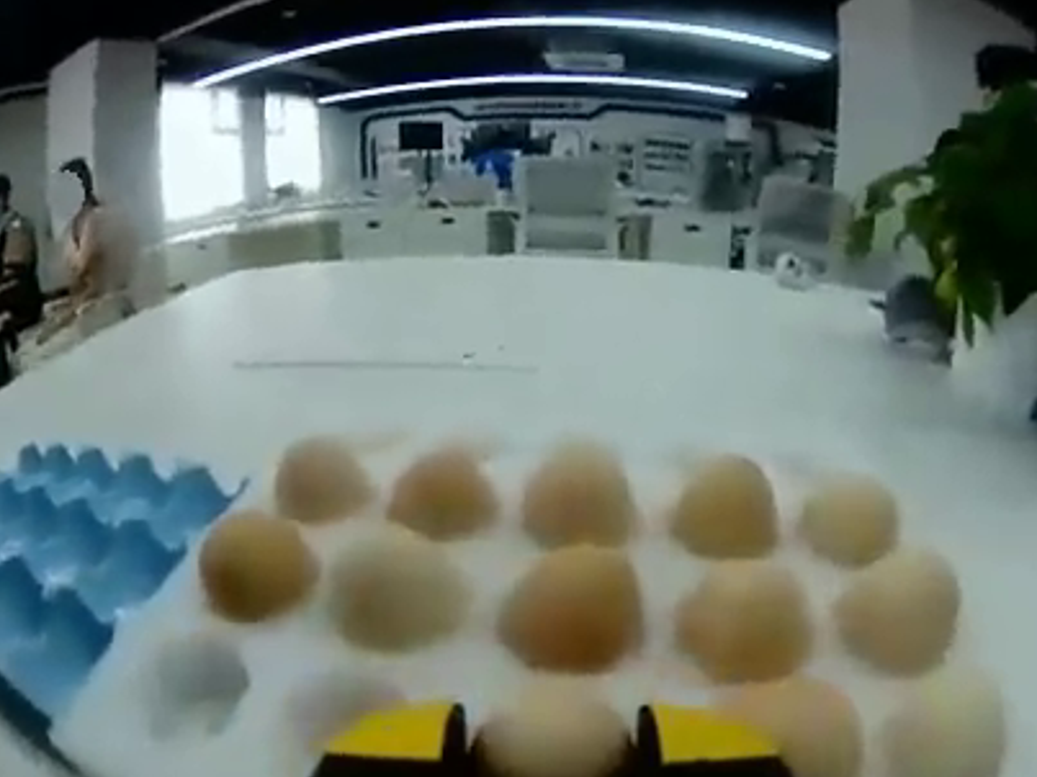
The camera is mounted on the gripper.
Question: Teleop here, how wide is the brown egg @ 572,618 so I can set the jaws? Measure in centimetres. Reply in plain English.
Answer: Roughly 4cm.

Question: Along the viewing direction, how far away is the brown egg @ 572,618? Measure in centimetres. Reply in plain English.
Answer: It's about 14cm away.

